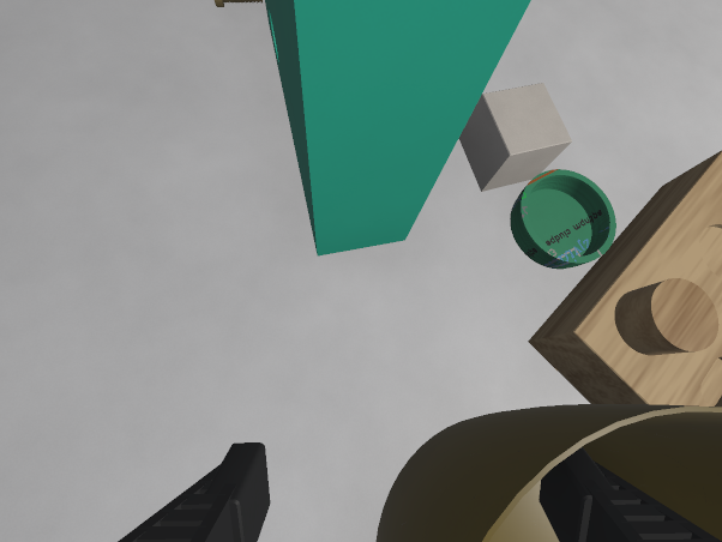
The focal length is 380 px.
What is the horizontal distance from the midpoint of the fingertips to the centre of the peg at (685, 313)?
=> 14.5 cm.
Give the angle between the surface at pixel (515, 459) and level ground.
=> 89 deg.
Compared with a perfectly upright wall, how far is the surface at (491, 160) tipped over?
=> 0 deg.
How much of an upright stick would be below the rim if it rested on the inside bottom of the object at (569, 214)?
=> 1.5 cm.
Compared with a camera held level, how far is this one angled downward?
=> 72 deg.
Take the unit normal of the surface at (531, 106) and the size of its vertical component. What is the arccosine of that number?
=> 0 deg.
